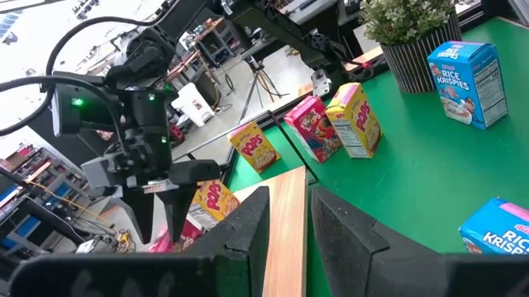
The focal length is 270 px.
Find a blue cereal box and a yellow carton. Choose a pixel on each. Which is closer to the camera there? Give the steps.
Blue cereal box: pixel (464, 62), depth ≈ 34.8 cm
Yellow carton: pixel (350, 111), depth ≈ 44.8 cm
Compare the depths: 34.8 < 44.8
Closer to the camera: blue cereal box
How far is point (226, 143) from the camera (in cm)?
335.4
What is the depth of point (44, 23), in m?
3.350
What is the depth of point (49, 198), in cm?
277.3
